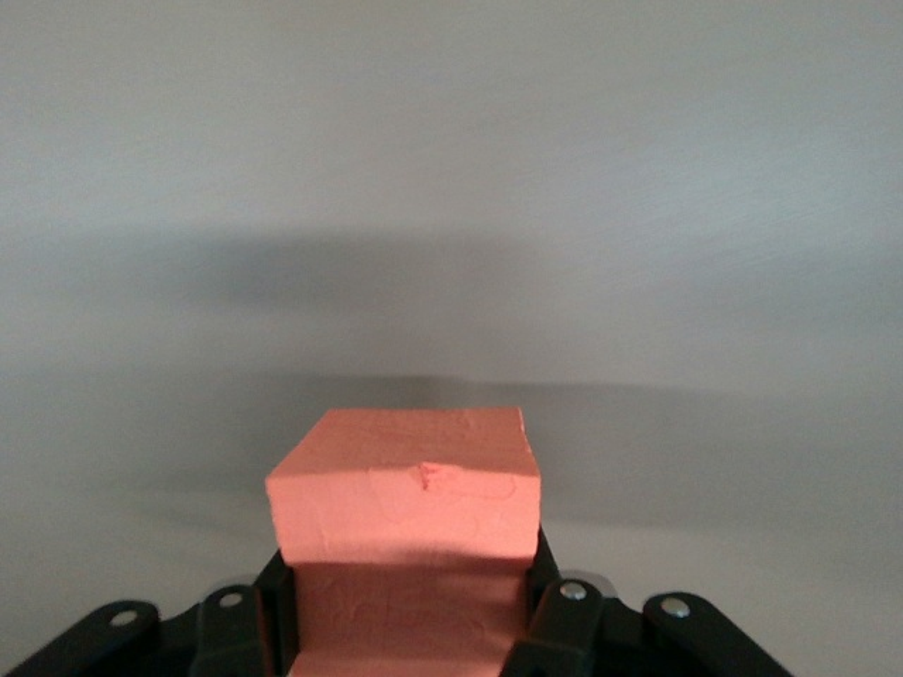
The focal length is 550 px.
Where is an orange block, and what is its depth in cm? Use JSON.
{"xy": [405, 511], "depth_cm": 12.6}
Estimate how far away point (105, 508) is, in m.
0.265
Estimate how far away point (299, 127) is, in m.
0.223
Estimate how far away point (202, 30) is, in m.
0.219
